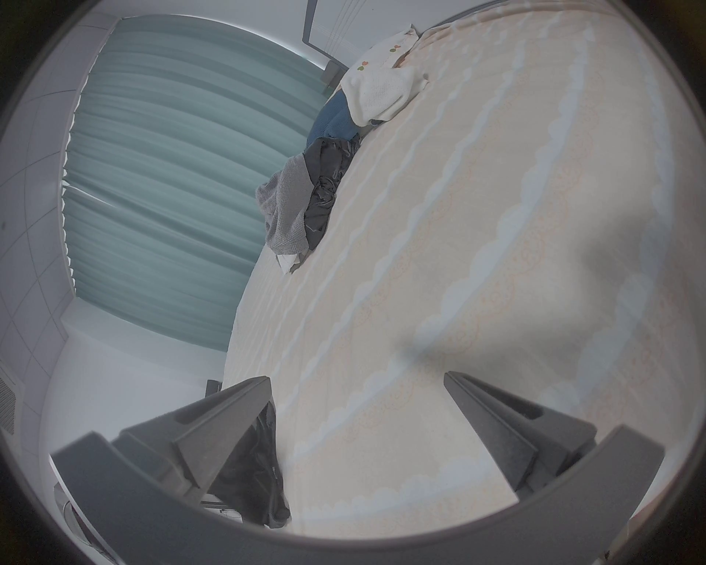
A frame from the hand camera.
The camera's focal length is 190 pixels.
Q1. Compute the depth of the surface at (307, 208) in camera coordinates. (Unit: cm) Answer in a sentence.
A1. The estimated depth of the surface at (307, 208) from the camera is 33.0 centimeters.

Q2. So how far is the surface at (307, 208) from the surface at (488, 157) in cm? Answer in a sentence.
A2. The 3D distance between the surface at (307, 208) and the surface at (488, 157) comes to 29.1 centimeters.

Q3. depth of the surface at (222, 362)
(Unit: cm) Answer in a sentence.
A3. The surface at (222, 362) is at a depth of 220.8 centimeters.

Q4. From the camera, how far is the surface at (488, 157) in cm? Answer in a sentence.
A4. As far as I can tell, the surface at (488, 157) is 10.9 centimeters from the camera.

